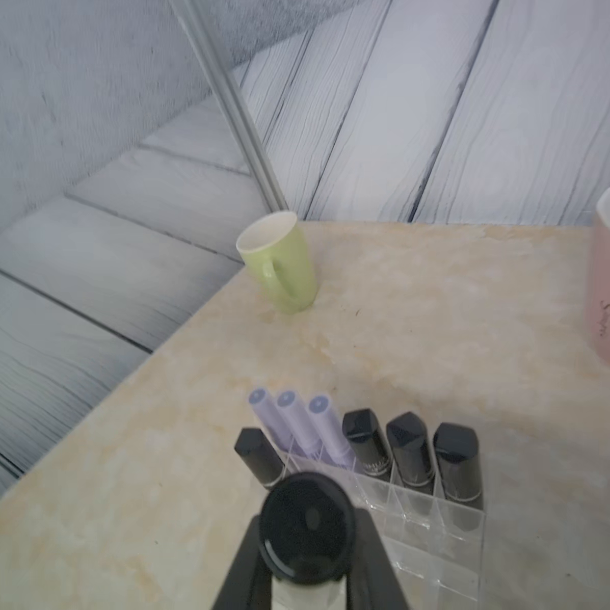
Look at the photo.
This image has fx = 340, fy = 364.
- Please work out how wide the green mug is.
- 6.9 cm
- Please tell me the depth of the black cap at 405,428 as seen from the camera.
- 17.4 cm
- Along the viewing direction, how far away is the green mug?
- 38.3 cm
